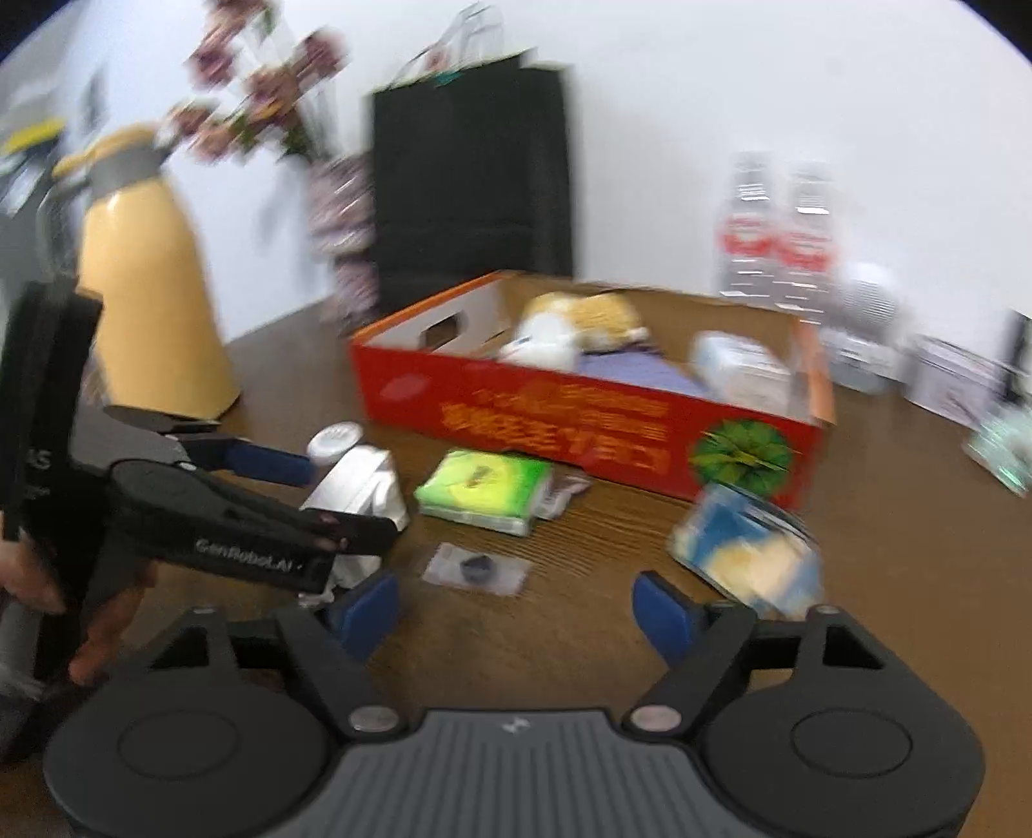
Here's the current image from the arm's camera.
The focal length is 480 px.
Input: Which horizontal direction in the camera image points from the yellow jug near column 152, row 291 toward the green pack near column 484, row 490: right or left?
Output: right
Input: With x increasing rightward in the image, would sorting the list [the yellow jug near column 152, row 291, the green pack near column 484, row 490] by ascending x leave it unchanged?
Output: yes
